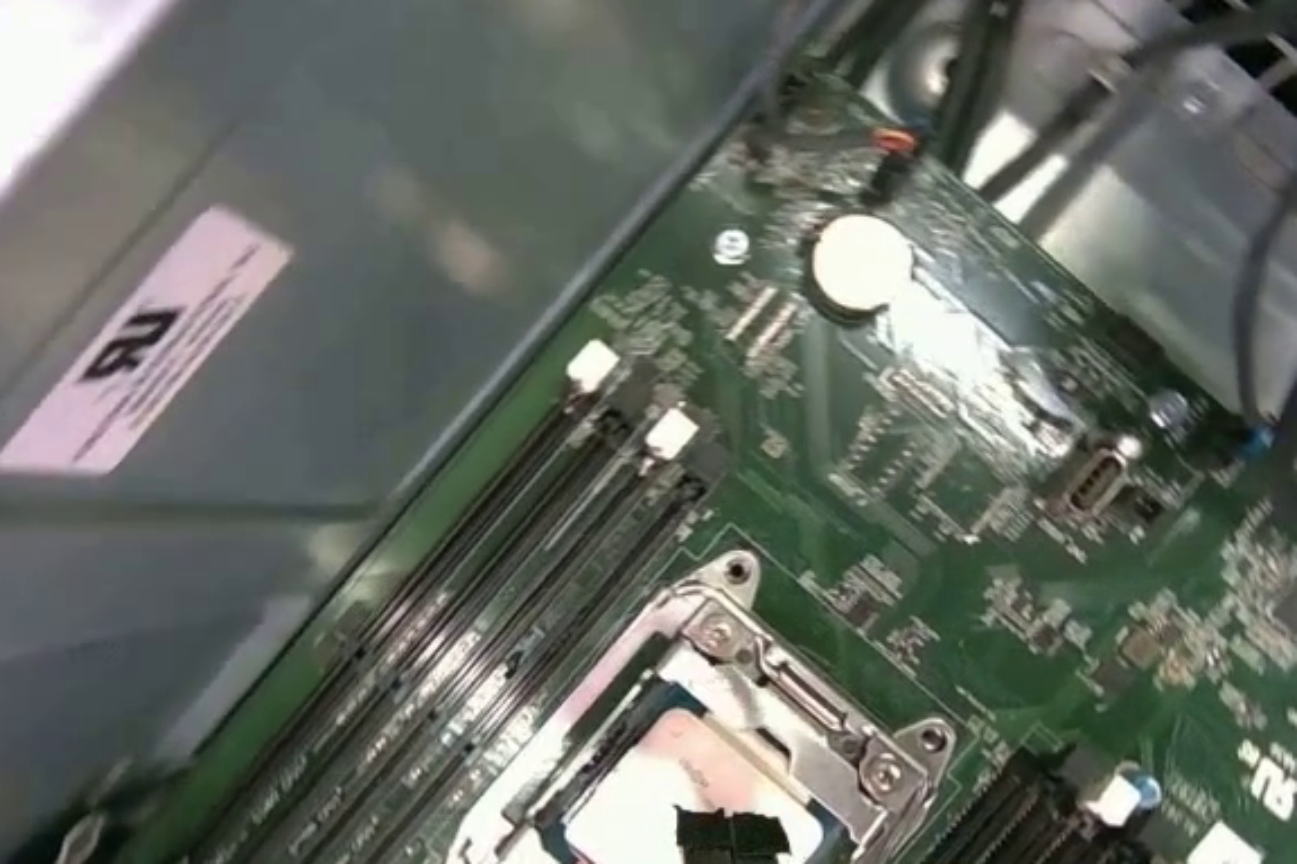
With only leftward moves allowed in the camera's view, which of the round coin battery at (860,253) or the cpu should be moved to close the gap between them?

the round coin battery

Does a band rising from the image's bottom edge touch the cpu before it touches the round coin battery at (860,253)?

yes

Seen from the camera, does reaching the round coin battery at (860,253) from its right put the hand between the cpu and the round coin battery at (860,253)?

no

